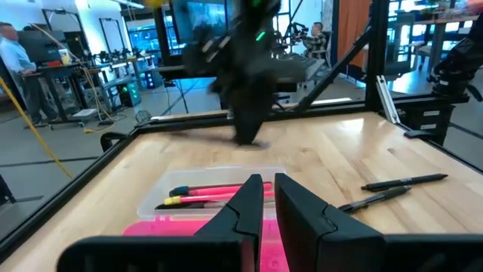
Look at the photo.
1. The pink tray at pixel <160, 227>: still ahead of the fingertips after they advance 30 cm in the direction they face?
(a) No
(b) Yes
a
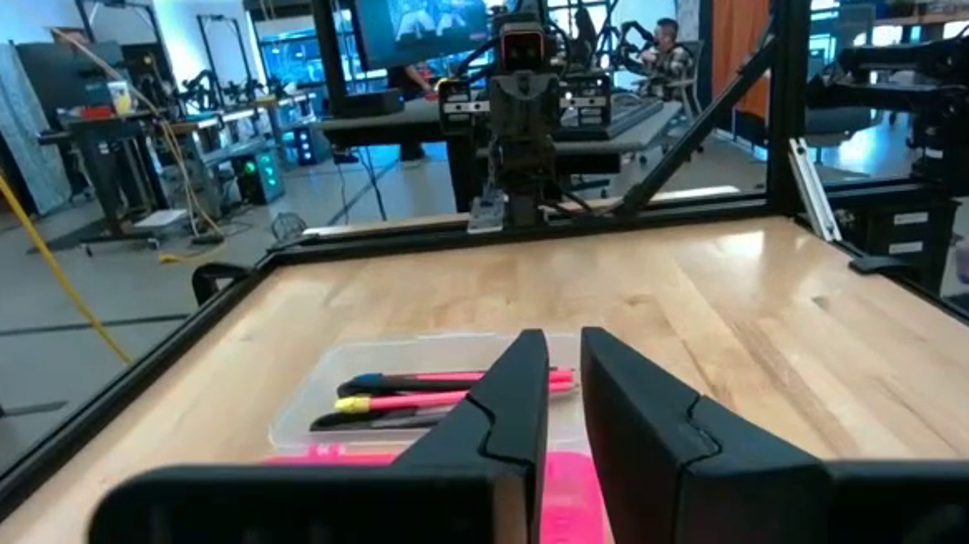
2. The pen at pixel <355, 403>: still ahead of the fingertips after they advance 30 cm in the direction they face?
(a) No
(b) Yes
a
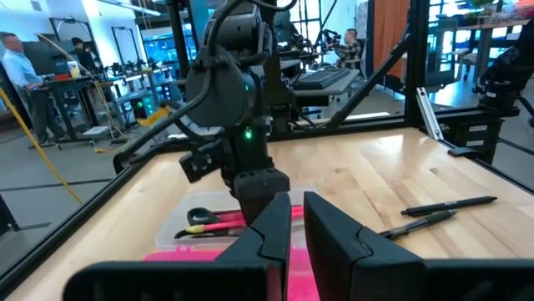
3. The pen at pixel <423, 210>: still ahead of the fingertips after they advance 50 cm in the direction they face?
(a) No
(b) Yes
a
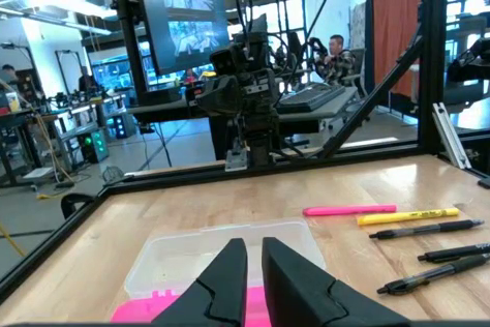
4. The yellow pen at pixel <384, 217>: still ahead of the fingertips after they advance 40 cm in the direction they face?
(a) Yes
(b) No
b
